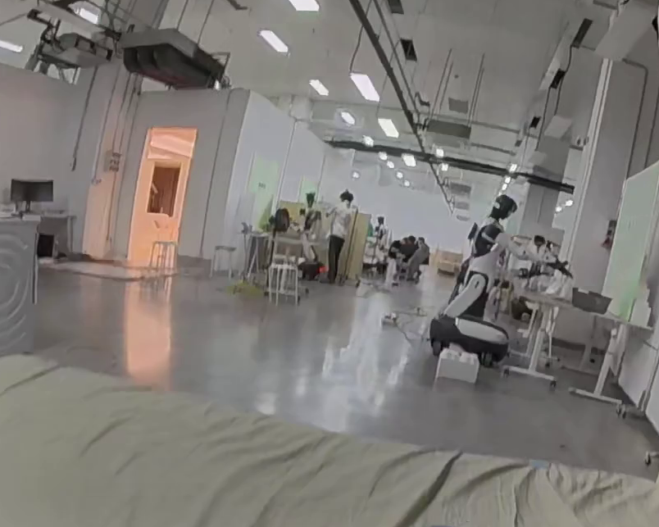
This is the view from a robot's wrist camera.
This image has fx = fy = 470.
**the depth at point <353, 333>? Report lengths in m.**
Its depth is about 4.58 m.

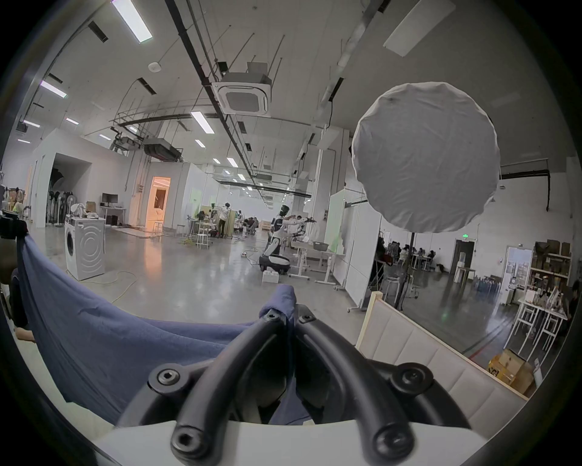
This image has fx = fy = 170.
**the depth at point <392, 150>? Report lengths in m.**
Its depth is about 0.67 m.

